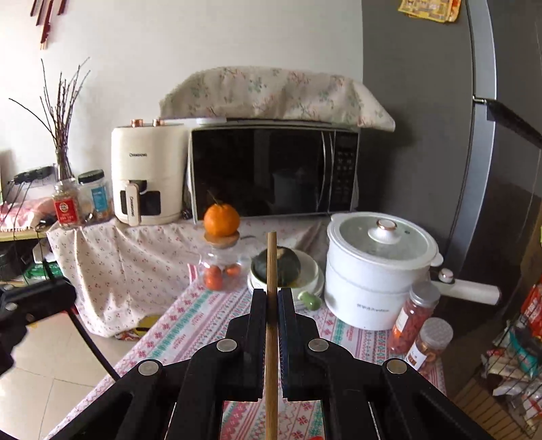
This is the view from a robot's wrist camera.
point (124, 315) depth from viewpoint (m): 0.659
closer to camera (point (377, 201) vs point (260, 131)): point (260, 131)
sensor-to-point (357, 220) distance (m): 0.547
point (409, 359) distance to camera (m): 0.347
point (212, 316) farther than point (301, 426) by (m): 0.220
